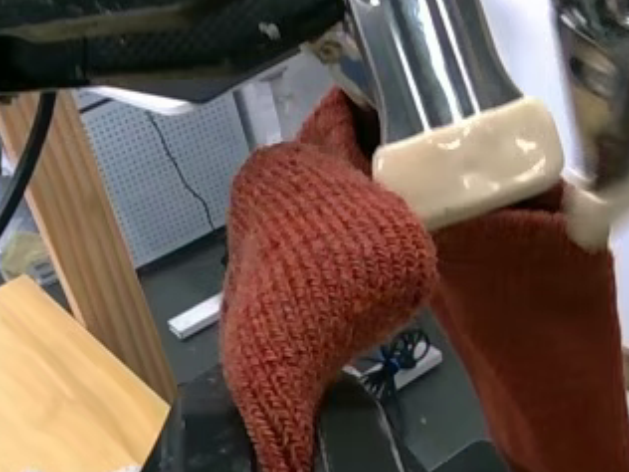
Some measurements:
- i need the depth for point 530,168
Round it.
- 10 cm.
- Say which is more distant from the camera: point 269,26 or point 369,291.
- Point 269,26.
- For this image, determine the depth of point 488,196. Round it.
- 10 cm.
